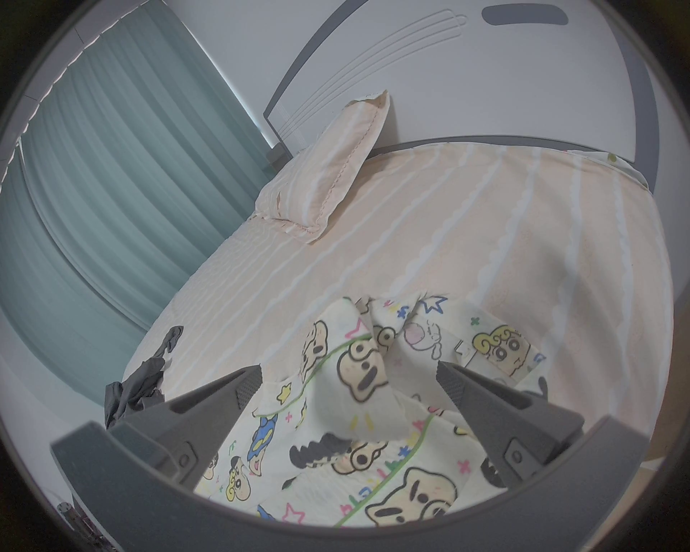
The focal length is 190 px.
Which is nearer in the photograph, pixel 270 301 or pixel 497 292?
pixel 497 292

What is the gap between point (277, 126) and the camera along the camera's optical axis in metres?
0.846

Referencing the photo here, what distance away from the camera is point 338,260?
28.0 cm

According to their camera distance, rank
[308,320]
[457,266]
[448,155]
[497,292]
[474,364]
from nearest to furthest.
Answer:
[474,364], [497,292], [457,266], [308,320], [448,155]

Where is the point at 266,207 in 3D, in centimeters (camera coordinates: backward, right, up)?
(-63.7, -29.0, 25.4)

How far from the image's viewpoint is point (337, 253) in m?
0.293

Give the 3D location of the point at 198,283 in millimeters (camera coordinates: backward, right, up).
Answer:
(-697, -652, -30)

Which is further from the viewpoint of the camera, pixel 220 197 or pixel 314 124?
pixel 220 197

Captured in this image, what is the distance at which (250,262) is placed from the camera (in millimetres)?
464

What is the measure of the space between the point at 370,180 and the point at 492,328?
16.57 inches

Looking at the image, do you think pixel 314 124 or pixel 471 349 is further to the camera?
pixel 314 124

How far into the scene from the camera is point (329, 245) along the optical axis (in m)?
0.319

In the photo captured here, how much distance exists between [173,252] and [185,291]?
570mm

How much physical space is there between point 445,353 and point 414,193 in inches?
10.87

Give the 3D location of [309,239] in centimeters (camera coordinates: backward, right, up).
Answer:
(-36.5, -7.1, 7.3)

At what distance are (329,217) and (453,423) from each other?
0.394 m

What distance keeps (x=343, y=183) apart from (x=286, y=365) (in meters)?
0.374

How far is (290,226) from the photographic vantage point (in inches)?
18.44

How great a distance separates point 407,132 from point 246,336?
0.600 metres

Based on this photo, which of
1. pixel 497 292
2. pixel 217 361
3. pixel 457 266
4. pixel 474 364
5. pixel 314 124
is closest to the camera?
pixel 474 364

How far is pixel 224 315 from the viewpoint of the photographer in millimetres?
356

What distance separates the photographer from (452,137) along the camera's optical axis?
0.333 metres

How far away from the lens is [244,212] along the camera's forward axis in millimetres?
1304
